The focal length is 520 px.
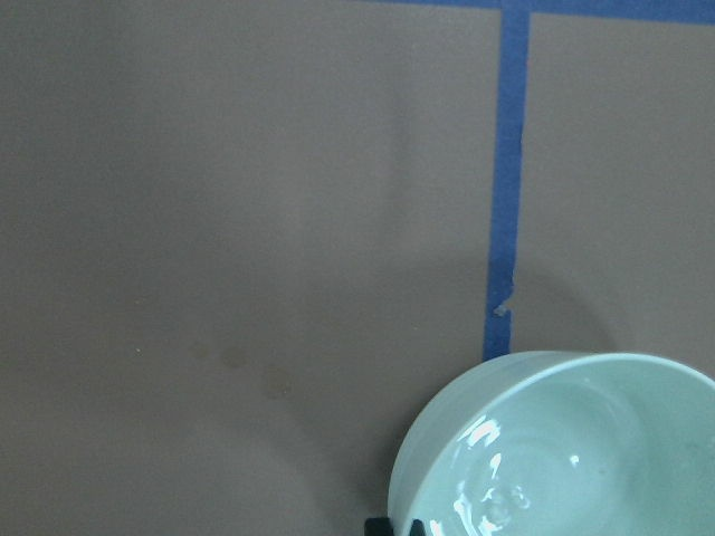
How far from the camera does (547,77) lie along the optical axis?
17.5 centimetres

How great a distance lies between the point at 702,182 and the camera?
186mm

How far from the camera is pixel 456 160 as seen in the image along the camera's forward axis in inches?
6.90

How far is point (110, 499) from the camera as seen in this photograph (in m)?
0.177

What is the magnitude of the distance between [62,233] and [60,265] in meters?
0.010

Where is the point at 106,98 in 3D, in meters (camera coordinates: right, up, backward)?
(-0.078, 0.053, -0.161)

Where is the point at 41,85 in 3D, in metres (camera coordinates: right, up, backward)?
(-0.097, 0.057, -0.159)

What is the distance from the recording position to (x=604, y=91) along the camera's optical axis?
0.583ft

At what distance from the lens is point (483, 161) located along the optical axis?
0.176 metres

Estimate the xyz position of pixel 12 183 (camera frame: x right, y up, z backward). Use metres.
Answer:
(-0.108, 0.027, -0.161)

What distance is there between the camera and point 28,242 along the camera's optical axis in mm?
164

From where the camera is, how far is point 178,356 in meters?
0.174

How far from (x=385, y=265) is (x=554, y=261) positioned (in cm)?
6.0

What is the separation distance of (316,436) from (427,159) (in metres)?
0.103

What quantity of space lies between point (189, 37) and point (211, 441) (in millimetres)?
133

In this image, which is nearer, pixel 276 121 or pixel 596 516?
pixel 276 121

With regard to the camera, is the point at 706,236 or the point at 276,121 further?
the point at 706,236

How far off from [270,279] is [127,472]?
0.083 metres

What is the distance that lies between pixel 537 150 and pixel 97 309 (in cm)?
15.6

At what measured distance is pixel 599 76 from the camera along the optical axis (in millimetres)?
177
